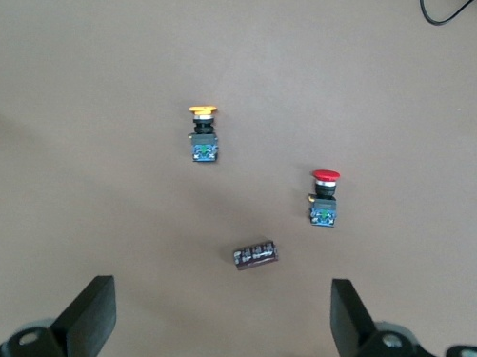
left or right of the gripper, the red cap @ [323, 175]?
right
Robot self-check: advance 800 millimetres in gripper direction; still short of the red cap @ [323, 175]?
Nope.
